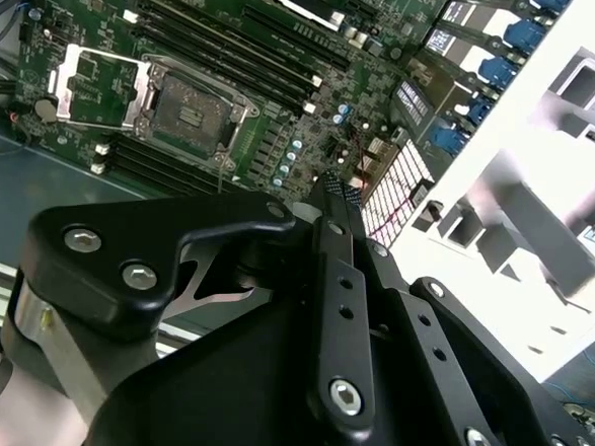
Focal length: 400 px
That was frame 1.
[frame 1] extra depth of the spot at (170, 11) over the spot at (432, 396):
9.2 in
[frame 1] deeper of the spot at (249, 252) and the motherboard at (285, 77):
The motherboard at (285, 77)
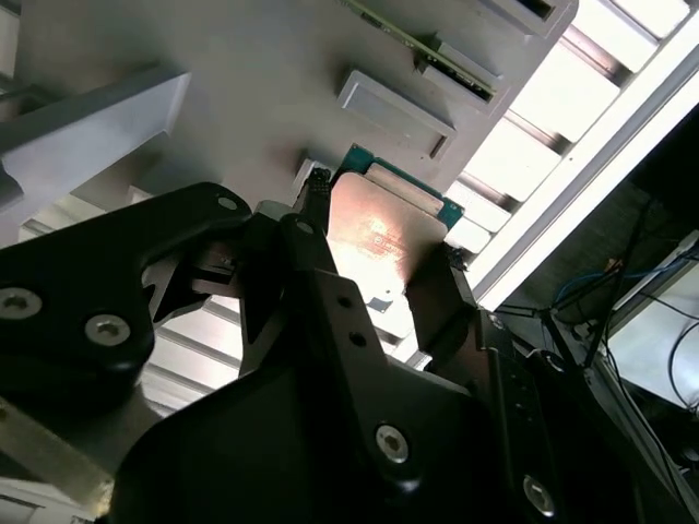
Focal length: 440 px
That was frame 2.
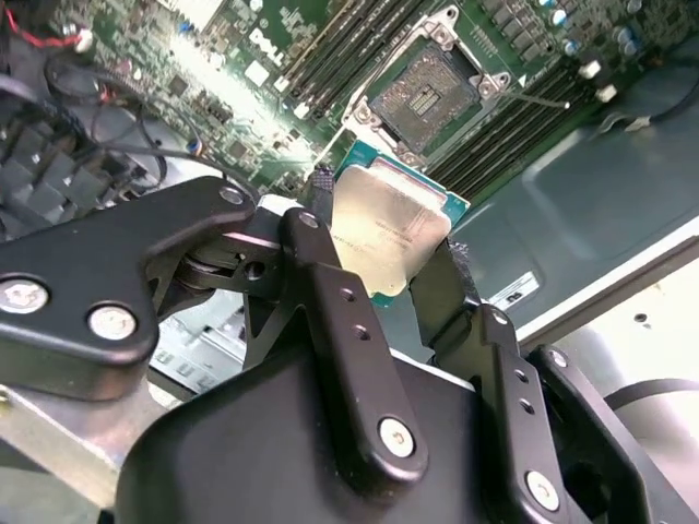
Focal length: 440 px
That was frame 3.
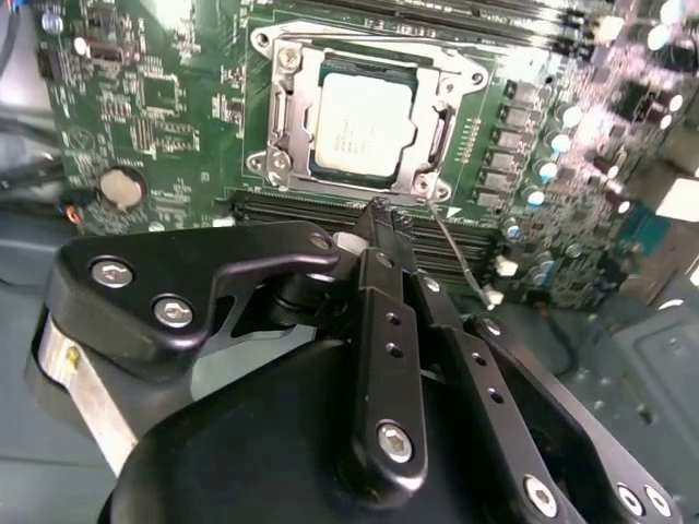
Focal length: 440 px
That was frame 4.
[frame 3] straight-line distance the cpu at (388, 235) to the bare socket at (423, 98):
7.3 in
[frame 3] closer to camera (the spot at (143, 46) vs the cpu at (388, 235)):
The cpu at (388, 235)
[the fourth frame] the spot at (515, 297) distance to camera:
10.1 in
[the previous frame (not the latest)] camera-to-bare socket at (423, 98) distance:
11.8 in
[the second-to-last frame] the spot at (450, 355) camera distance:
4.7 in
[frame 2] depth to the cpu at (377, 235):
5.9 in
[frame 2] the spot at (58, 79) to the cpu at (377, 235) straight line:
7.3 in
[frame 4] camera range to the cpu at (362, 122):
7.6 in
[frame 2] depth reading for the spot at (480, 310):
4.8 in
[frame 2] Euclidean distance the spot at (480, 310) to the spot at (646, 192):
46.6 in
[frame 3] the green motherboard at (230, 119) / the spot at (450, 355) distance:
10.3 in
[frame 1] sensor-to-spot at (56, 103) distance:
13.6 in
